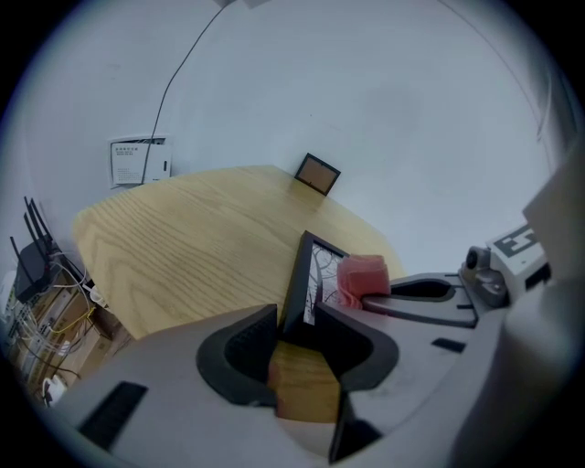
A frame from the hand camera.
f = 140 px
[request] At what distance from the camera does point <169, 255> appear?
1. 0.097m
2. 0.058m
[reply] 1.
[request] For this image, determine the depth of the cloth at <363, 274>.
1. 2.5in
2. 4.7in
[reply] 2.
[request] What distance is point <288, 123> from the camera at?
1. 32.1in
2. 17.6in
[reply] 2.
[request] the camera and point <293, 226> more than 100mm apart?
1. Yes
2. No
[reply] 1.
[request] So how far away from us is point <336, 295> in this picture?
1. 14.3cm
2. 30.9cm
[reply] 1.
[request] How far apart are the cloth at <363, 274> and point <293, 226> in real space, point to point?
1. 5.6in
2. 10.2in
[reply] 1.
